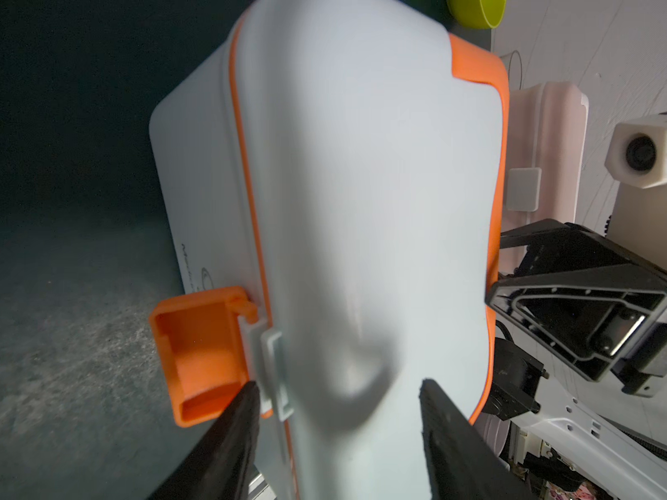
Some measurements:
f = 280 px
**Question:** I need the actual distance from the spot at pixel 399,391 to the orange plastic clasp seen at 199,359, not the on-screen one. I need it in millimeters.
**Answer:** 80

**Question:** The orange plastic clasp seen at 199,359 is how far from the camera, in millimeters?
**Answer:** 109

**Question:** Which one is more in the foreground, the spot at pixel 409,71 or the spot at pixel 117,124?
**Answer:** spot at pixel 409,71

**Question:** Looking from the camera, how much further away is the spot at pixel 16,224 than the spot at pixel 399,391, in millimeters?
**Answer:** 23

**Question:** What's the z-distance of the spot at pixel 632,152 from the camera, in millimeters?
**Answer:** 147

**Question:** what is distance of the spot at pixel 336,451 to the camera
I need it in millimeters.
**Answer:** 102

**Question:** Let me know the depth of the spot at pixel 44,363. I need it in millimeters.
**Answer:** 152

